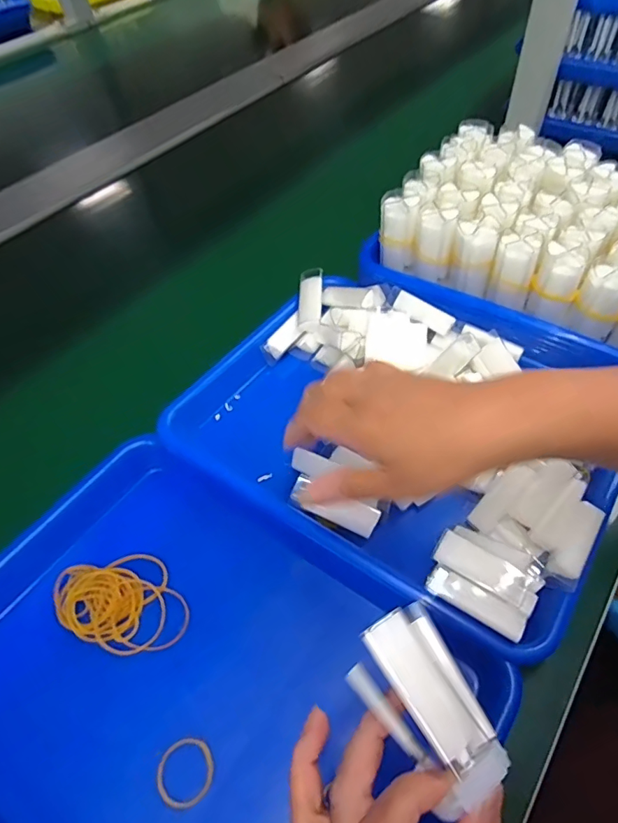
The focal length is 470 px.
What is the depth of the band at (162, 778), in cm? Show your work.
Edge pixels: (185, 736), (185, 810)
Real size ≈ 4.3 cm
Apparent size = 810 - 736 = 74 px
Depth = focal length * real size / apparent size = 470 * 4.3 / 74 = 27.3 cm
